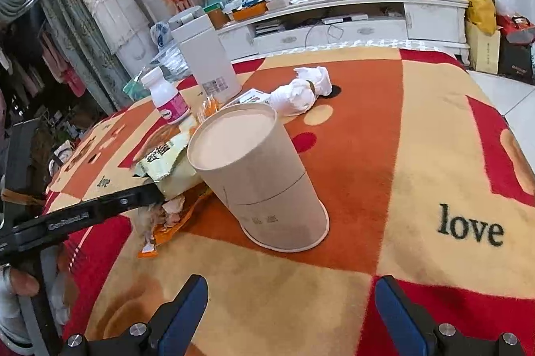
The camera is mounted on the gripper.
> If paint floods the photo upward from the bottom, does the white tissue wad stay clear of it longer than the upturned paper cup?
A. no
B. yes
B. yes
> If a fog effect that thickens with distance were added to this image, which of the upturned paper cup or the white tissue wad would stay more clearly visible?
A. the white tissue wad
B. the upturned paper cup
B. the upturned paper cup
